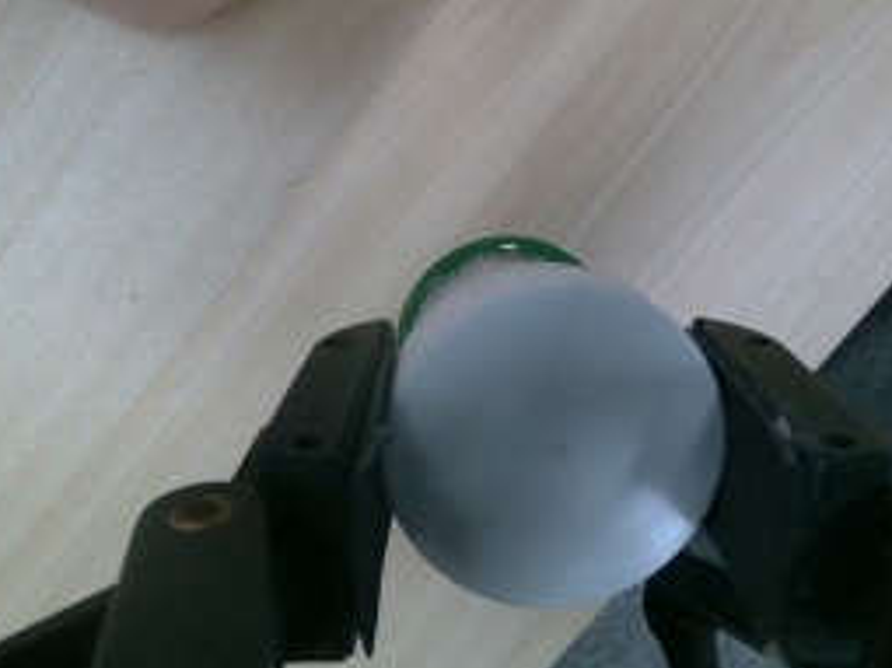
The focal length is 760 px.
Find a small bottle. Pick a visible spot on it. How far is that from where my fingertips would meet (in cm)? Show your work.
Where the fingertips would meet: pixel (533, 383), depth ≈ 11.4 cm
Small bottle: pixel (557, 428), depth ≈ 8.8 cm
Ahead = object depth - fingertip depth = 8.8 - 11.4 = -2.6 cm
Right of the fingertips ≈ 0.1 cm
Down from the fingertips ≈ 0.4 cm
Total distance = √(ahead² + right² + down²) = √((-2.6)² + 0.1² + 0.4²) = 2.6 cm
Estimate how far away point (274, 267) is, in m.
0.190
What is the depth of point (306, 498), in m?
0.073
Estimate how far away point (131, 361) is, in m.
0.190
